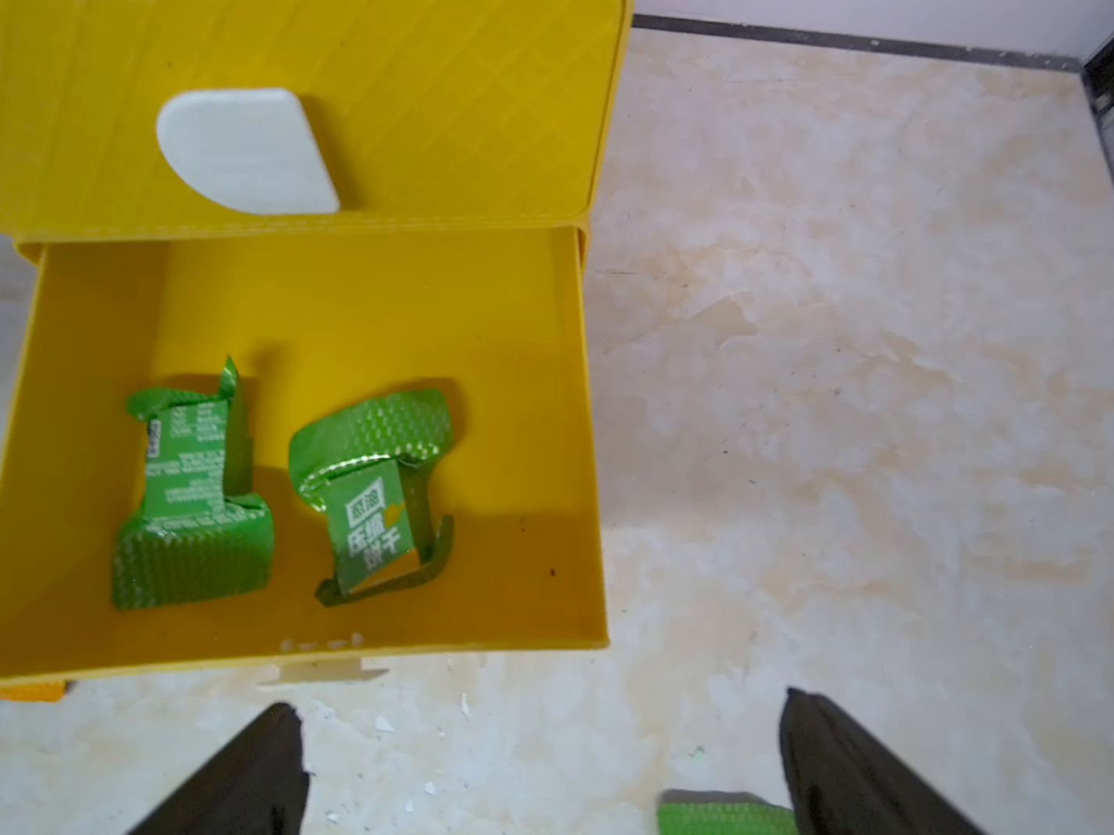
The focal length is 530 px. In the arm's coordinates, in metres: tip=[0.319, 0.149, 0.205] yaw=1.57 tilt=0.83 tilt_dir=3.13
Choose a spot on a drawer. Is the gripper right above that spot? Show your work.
Drawer: pixel (462, 136)
Where the gripper would land: (543, 676)
Gap right in the picture ≈ -0.025 m
Gap up in the picture ≈ 0.131 m
Picture right, in the arm's axes = (cos(yaw), sin(yaw)) = (cos(1.57), sin(1.57)) = (0.001, 1.000)
Picture up, in the arm's axes = (-sin(yaw), cos(yaw)) = (-1.000, 0.001)
Move = gap right × picture right + gap up × picture up = -0.025 × (0.001, 1.000) + 0.131 × (-1.000, 0.001) = (-0.131, -0.025) m
Target = tip + move = (0.319, 0.149) + (-0.131, -0.025) = (0.188, 0.124) m
Length of the move = √((-0.131)² + (-0.025)²) = 0.133 m
Lined up (within 0.02 m)? 0.133 ≥ 0.02, so no
